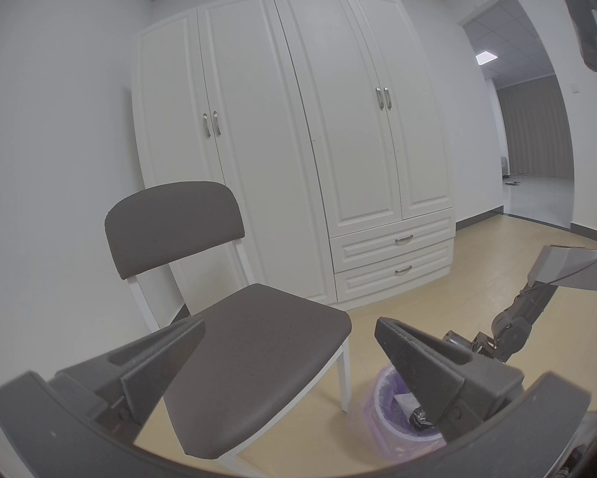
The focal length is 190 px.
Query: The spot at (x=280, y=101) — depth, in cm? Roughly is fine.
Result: 68 cm.
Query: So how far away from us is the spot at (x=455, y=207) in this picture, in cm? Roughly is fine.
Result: 92 cm.
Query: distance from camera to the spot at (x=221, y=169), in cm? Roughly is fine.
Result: 73 cm.
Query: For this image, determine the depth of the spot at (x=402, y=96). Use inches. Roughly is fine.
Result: 28 in.
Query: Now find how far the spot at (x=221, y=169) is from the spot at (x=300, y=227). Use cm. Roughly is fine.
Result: 43 cm.
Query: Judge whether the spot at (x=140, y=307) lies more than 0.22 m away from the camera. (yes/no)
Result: Yes.
